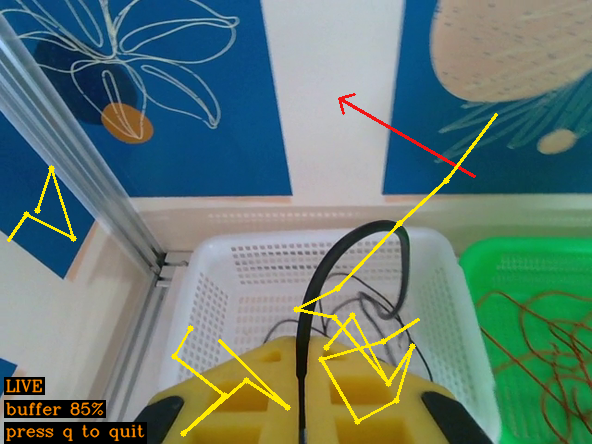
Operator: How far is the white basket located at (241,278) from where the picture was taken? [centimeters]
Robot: ~55.4 cm
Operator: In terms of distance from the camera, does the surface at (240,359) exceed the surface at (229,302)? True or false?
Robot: false
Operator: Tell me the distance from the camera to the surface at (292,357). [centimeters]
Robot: ~7.9 cm
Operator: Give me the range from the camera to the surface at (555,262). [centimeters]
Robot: ~47.7 cm
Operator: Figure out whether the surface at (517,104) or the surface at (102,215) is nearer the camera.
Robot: the surface at (517,104)
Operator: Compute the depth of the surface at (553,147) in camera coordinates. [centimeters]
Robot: ~41.4 cm
